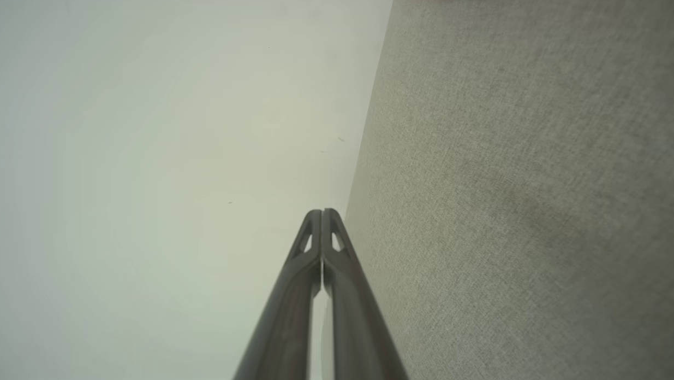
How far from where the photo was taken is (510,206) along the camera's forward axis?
14.6 centimetres

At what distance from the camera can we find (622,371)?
3.55 inches

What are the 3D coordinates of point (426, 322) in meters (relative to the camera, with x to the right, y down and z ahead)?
(0.070, 0.104, 0.202)

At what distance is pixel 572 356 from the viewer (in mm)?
108

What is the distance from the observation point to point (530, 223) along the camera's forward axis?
0.13 meters

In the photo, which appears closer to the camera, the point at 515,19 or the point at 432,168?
the point at 515,19

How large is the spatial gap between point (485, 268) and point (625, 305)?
0.07 meters

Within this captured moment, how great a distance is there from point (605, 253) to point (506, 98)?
3.73 inches

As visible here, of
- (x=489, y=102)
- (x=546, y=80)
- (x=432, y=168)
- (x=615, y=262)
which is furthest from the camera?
(x=432, y=168)

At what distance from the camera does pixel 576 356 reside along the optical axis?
0.11 meters

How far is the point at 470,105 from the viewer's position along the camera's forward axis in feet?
0.61

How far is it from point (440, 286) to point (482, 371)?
58 millimetres

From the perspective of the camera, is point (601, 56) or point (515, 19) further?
point (515, 19)

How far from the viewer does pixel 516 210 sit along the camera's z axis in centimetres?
14.2

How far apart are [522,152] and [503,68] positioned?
54mm

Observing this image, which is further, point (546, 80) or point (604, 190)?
point (546, 80)

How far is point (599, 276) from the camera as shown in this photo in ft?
0.34

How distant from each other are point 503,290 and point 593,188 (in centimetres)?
6.7

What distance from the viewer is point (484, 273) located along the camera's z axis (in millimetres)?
157

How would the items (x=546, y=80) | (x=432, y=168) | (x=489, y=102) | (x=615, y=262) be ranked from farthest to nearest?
(x=432, y=168), (x=489, y=102), (x=546, y=80), (x=615, y=262)

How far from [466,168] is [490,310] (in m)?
0.09

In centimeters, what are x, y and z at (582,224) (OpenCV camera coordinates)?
(10.4, 1.4, 11.1)

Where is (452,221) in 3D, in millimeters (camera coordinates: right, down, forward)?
(81, 23, 190)
